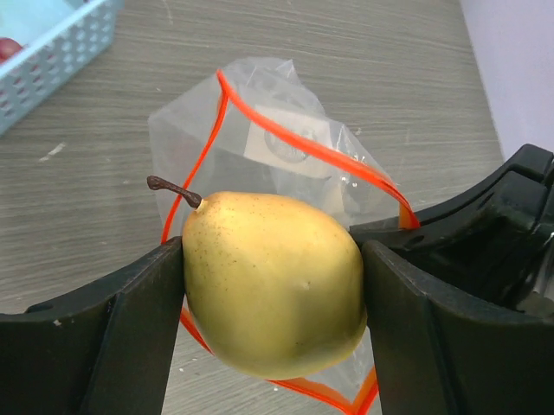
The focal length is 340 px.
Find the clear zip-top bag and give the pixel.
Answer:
(286,147)

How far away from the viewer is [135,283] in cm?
9.5

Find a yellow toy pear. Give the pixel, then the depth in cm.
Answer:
(273,281), 11.2 cm

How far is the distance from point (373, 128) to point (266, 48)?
175 mm

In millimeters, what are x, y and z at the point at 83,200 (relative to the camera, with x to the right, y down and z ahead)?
(-164, -7, 284)

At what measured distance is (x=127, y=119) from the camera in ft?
1.031

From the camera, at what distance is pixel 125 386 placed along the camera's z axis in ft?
0.284

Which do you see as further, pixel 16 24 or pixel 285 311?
pixel 16 24

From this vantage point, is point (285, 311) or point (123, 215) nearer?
point (285, 311)

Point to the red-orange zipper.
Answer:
(303, 143)

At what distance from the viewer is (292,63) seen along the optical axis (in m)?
0.412

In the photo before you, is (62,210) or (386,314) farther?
(62,210)

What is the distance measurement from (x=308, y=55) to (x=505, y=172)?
36.7 cm

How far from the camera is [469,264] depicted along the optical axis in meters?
0.112

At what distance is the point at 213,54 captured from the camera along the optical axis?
37.0 cm

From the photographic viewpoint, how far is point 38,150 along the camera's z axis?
0.907ft

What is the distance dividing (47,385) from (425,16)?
27.30 inches

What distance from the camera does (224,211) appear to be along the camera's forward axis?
12.5cm

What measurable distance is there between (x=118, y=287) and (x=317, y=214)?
0.074m

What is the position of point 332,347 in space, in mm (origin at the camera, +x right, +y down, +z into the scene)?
(19, 49, 118)
